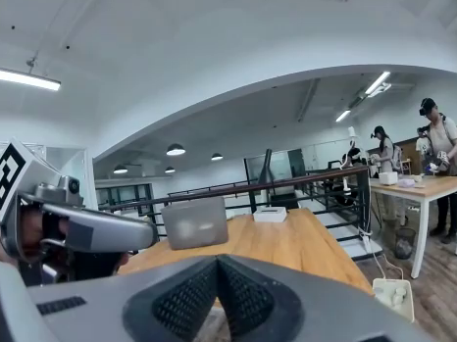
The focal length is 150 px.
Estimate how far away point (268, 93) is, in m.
4.05
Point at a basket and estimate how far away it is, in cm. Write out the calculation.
Pixel: (194, 222)
Edge pixels: (165, 227), (225, 219)
Size in the image = sqrt((225 - 165)**2 + (227 - 219)**2) = 61 px
True size ~ 32.6 cm
Distance from the camera = focal length * true size / size in the image = 150 * 32.6 / 61 = 80.2 cm
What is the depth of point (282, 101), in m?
4.56
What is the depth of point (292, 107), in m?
4.99
